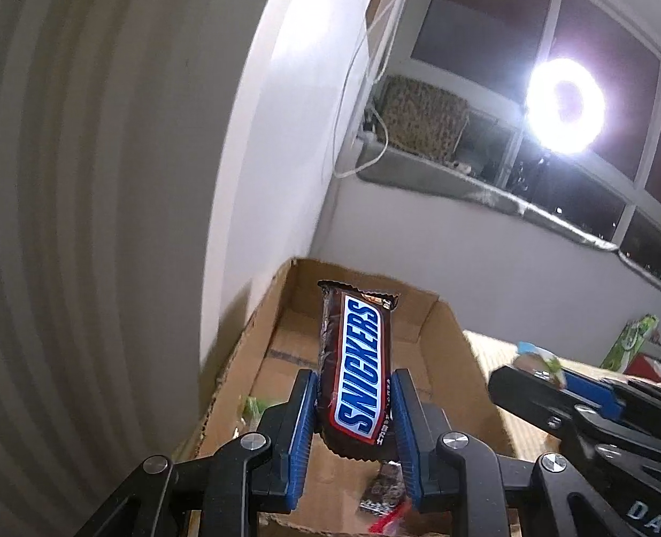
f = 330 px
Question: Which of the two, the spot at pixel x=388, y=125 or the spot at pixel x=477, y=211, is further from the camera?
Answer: the spot at pixel x=388, y=125

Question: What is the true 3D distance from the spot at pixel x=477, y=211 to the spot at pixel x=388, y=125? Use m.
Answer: ~0.750 m

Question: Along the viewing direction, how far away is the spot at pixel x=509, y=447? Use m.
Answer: ~0.156 m

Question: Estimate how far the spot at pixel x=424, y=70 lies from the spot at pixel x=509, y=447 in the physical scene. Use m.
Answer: ~1.526 m

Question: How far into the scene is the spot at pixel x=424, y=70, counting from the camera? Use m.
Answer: ~1.255 m

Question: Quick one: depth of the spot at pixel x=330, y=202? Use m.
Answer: ~0.794 m

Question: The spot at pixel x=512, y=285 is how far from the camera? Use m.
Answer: ~0.810 m

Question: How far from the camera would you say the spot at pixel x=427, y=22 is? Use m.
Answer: ~1.184 m

